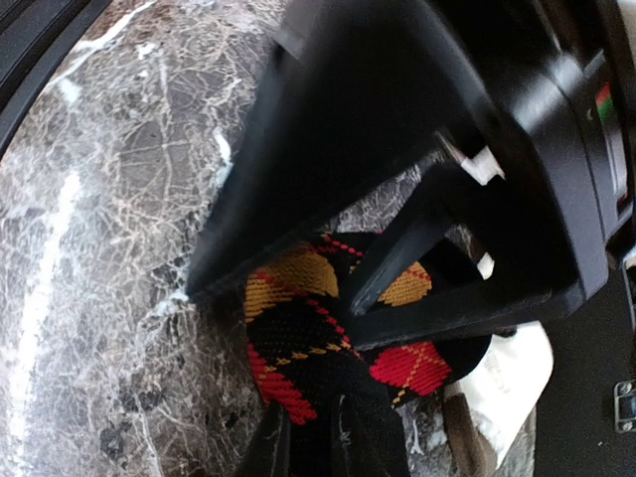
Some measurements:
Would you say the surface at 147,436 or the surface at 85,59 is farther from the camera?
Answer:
The surface at 85,59
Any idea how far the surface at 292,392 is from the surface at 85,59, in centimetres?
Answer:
About 15.0cm
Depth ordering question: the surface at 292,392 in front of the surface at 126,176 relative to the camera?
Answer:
Yes
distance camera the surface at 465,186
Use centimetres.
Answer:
About 9.4cm
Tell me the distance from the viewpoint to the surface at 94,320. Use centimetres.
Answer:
About 8.6cm
